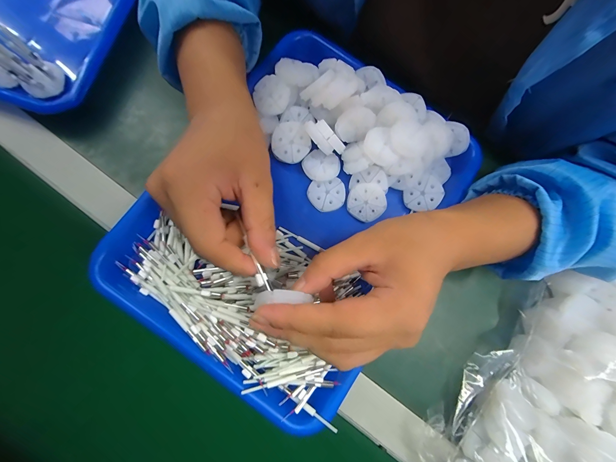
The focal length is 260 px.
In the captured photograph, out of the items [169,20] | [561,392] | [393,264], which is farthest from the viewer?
[561,392]

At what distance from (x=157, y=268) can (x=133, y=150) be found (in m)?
0.13

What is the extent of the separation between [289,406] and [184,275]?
0.477 ft

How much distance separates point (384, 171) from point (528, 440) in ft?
0.84

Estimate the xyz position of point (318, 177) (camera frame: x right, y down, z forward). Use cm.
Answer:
(1.1, -5.5, 26.8)

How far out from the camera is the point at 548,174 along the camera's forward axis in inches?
8.38

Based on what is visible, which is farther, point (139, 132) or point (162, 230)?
point (139, 132)

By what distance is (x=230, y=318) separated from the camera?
8.84 inches

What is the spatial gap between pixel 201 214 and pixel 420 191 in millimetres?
218

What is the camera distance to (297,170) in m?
0.29

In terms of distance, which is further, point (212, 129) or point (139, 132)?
point (139, 132)

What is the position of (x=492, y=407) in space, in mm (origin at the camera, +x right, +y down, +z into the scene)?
(162, 154, 232)

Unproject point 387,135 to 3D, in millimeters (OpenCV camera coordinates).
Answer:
(75, -90, 249)

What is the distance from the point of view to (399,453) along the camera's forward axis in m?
0.24

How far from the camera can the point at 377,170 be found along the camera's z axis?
264mm

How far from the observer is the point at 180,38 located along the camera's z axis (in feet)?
0.71

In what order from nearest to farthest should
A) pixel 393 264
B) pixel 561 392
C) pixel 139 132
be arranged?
1. pixel 393 264
2. pixel 561 392
3. pixel 139 132

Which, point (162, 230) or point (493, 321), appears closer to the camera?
point (162, 230)

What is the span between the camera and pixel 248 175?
0.18 m

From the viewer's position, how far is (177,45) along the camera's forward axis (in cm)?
22.1

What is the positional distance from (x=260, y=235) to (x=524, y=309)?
27.6 cm

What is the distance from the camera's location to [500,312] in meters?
0.28

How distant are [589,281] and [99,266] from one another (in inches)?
17.53
